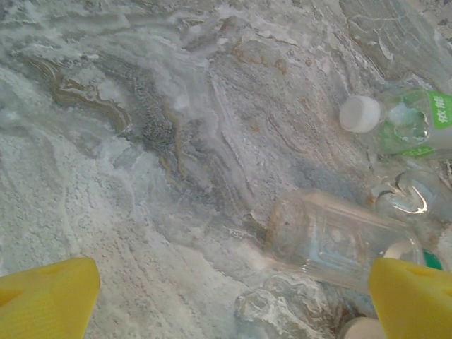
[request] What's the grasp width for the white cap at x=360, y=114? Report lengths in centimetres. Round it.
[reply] Around 3 cm.
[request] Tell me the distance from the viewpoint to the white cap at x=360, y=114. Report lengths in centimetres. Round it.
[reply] Around 24 cm.
